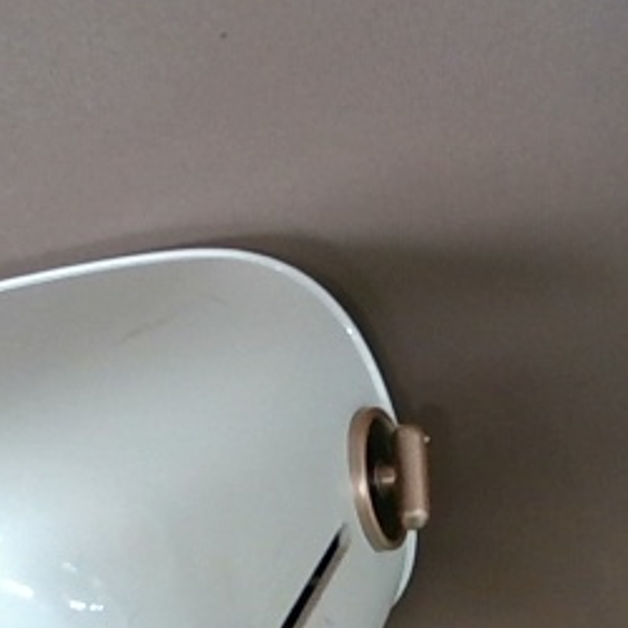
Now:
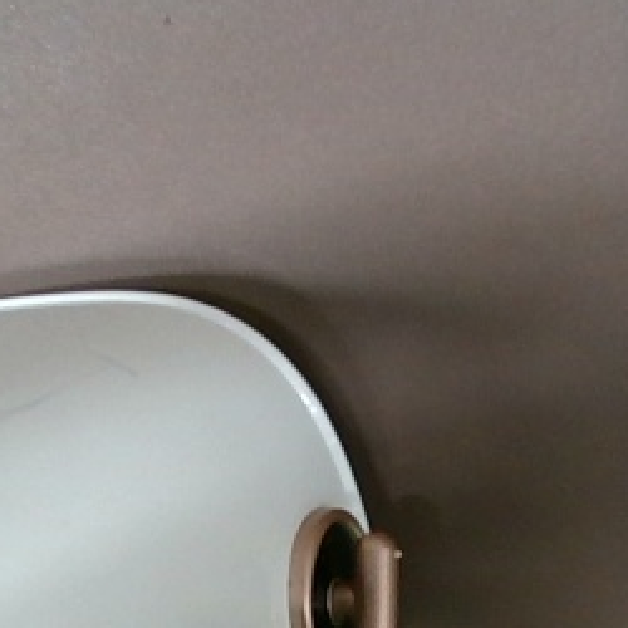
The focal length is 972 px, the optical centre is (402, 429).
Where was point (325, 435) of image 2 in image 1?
[362, 355]
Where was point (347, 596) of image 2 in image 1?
[390, 473]
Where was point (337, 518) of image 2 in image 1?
[377, 414]
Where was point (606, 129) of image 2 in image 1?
[569, 105]
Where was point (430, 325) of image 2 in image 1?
[439, 265]
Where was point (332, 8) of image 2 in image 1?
[354, 21]
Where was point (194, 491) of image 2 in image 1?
[281, 387]
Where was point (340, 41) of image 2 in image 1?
[361, 46]
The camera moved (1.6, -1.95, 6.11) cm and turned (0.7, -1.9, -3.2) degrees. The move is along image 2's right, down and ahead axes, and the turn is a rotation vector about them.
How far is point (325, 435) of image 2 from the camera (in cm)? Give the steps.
Match in image 1: (362, 355)
Lens distortion: small
With the camera's turn undone = (362, 355) rotated by (-0.7, 1.9, 3.2) degrees = (398, 366)
Disparity in x = 398 - 325 = 73 px
Pixels from centre = 398 - 402 = -4 px
Depth = (focal length * move right - pixels from centre * move ahead) / disparity = (972 * 1.6 - (-4) * 6.11) / 73 = (1555.2 - (-24.44)) / 73 = 1579.64 / 73 = 21.6 cm
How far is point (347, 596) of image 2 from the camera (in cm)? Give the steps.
Match in image 1: (390, 473)
Lens distortion: small
With the camera's turn undone = (390, 473) rotated by (-0.7, 1.9, 3.2) degrees = (419, 485)
Disparity in y = 485 - 596 = -111 px
Pixels from centre = 485 - 429 = 56 px
Depth = (focal length * move down - pixels from centre * move ahead) / disparity = (972 * (-1.95) - 56 * 6.11) / (-111) = (-1895.4 - 342.16) / (-111) = -2237.56 / (-111) = 20.2 cm
